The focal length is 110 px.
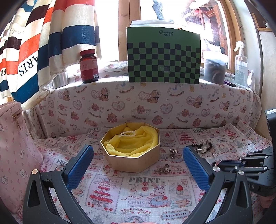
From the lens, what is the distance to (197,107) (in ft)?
0.917

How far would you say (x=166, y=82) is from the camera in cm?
25.2

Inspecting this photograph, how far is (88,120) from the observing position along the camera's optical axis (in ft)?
1.044

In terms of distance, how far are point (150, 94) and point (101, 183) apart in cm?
23.1

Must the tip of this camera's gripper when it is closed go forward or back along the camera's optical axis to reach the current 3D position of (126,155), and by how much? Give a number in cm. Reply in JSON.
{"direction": "forward", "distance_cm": 4.6}

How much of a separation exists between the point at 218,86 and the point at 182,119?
0.163 metres

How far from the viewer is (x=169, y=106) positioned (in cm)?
28.6

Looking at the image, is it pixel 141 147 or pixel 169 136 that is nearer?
pixel 141 147

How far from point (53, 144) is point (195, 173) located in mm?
383

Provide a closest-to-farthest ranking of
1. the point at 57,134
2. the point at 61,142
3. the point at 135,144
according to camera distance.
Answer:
1. the point at 135,144
2. the point at 61,142
3. the point at 57,134

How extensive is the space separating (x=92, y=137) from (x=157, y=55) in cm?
27.2

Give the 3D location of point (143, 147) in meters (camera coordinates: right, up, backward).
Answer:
(0.013, -0.064, -0.205)

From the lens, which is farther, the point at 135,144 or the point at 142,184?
the point at 135,144

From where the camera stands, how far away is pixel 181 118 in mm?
303

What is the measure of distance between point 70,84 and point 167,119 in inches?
13.91

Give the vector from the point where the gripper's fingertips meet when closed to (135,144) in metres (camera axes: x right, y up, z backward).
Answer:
(-0.005, -0.030, -0.096)

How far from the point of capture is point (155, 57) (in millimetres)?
205

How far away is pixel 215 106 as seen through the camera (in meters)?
0.275

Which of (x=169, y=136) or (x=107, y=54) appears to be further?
(x=107, y=54)

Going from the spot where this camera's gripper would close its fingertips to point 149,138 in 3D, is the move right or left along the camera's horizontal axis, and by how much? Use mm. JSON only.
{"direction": "right", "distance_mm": 27}

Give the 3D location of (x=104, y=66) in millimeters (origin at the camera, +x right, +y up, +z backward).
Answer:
(-122, 181, -347)

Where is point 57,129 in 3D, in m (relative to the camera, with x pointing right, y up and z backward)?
(-0.333, -0.056, -0.346)

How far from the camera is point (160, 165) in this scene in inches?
7.52

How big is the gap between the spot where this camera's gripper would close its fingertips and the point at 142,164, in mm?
66

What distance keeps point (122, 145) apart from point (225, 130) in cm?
34.3

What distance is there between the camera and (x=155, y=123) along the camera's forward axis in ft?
1.029

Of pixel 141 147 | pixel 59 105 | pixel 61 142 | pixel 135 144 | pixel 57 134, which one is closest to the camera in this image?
pixel 141 147
